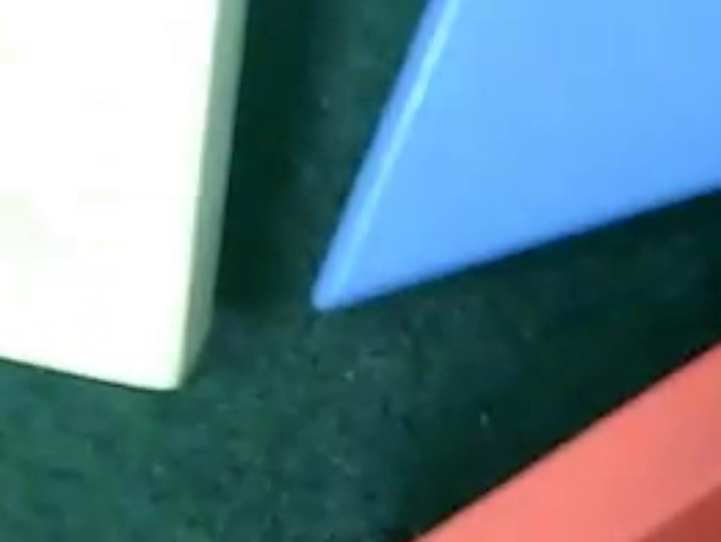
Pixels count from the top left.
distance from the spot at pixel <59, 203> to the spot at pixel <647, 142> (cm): 4.3
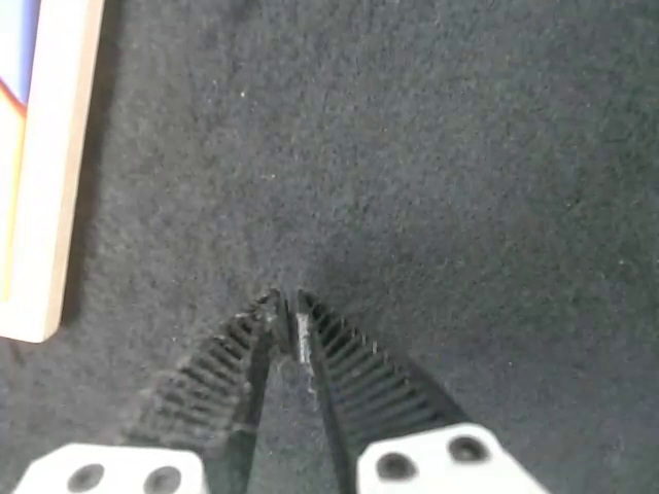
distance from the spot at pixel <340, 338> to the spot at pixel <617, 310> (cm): 8.7
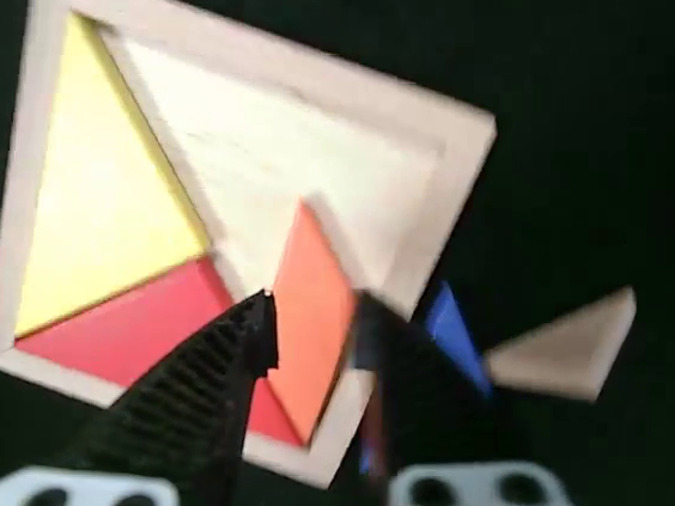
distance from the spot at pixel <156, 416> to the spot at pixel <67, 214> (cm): 8.6
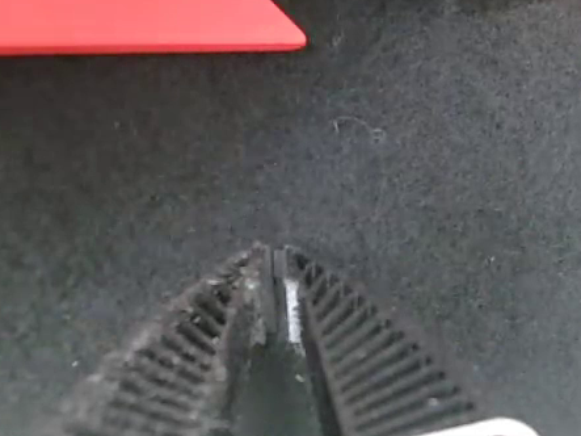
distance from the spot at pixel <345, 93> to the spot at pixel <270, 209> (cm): 3.2
